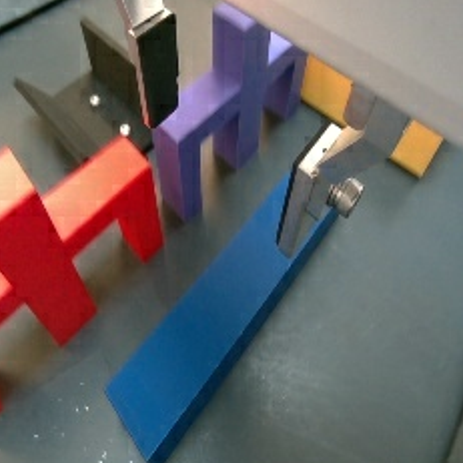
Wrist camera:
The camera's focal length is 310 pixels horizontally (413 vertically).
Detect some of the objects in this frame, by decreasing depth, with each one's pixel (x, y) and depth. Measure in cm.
black metal bracket: [103, 105]; 32.0 cm
yellow block: [325, 91]; 29.7 cm
purple plastic block: [255, 67]; 23.1 cm
red plastic block: [117, 183]; 19.0 cm

